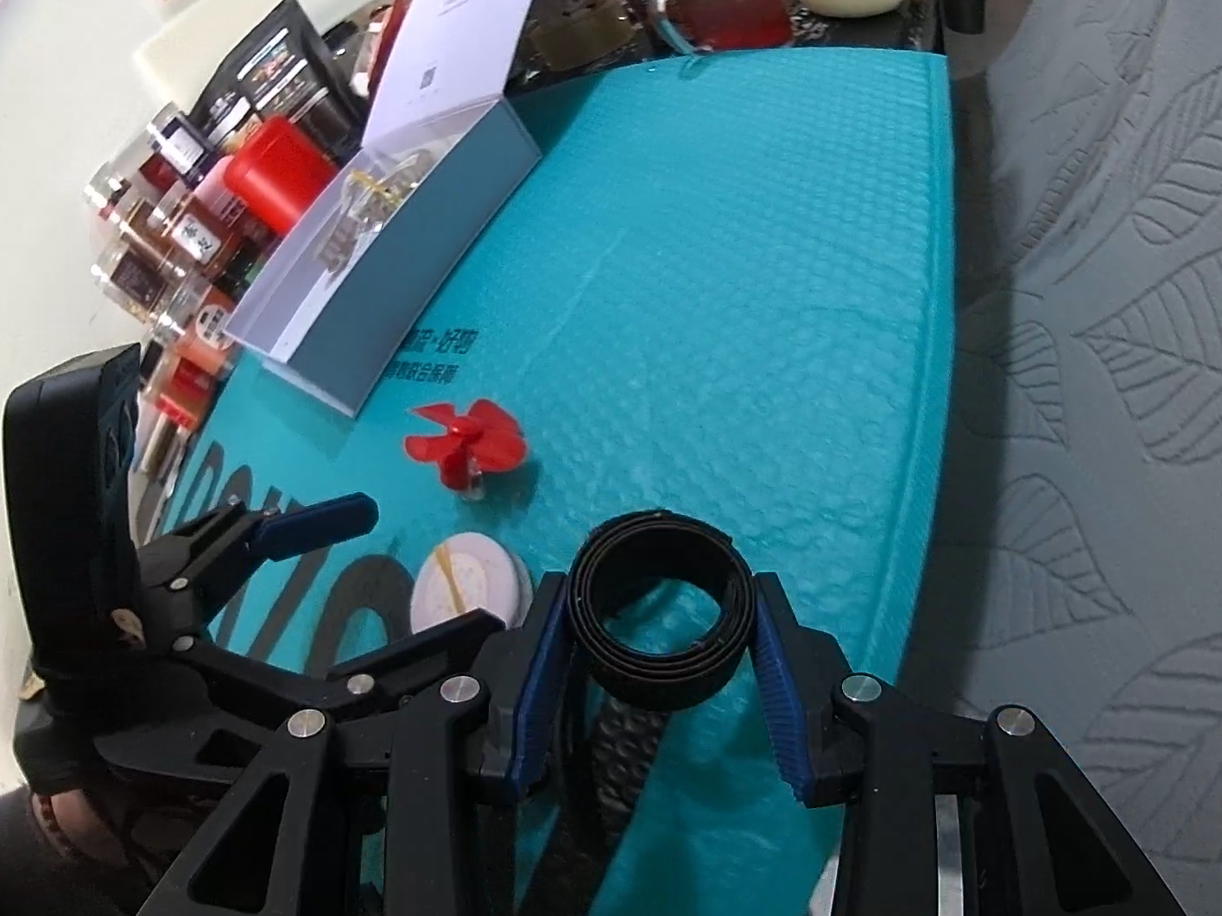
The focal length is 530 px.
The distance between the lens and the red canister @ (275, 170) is 39.2 centimetres.
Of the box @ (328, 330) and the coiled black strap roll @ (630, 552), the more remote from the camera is the box.
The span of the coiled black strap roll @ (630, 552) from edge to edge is 3.9 centimetres.
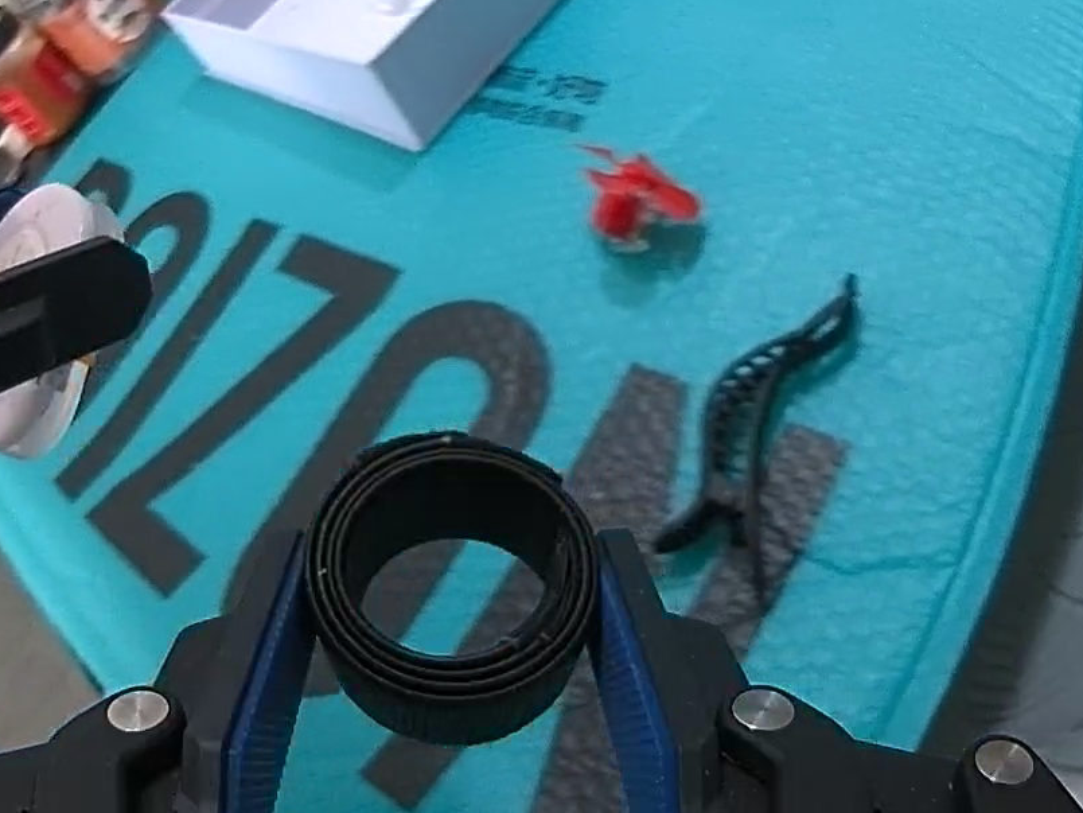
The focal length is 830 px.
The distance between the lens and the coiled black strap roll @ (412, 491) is 12.1 centimetres.
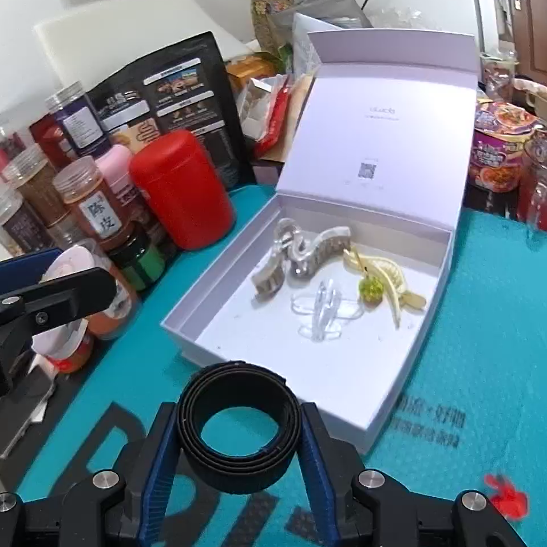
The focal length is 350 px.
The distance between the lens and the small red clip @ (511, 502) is 17.5 centimetres.
